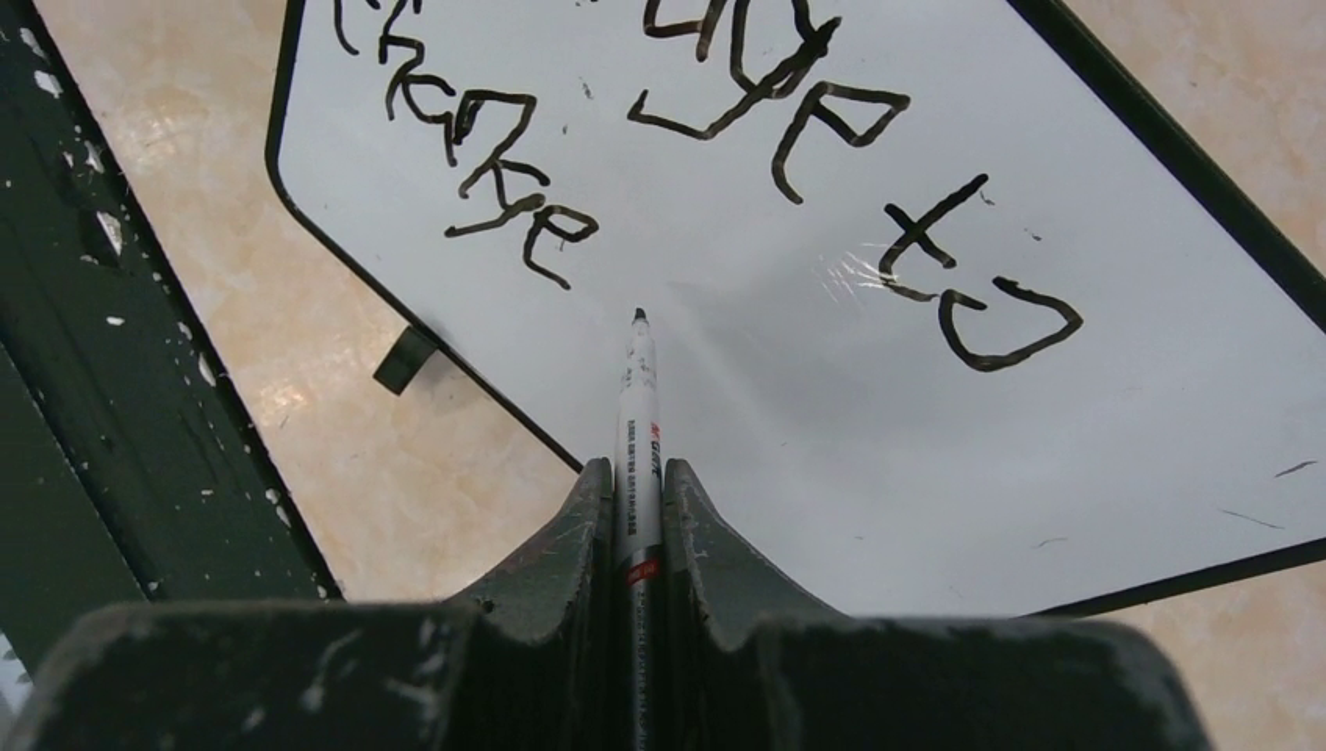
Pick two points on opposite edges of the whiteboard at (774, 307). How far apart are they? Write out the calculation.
True span ≈ 26.3 cm
Endpoints: (402, 307), (1297, 307)
Span in pixels = 1297 - 402 = 895 px
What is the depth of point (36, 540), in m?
0.268
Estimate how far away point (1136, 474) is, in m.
0.171
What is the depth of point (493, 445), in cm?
29.4
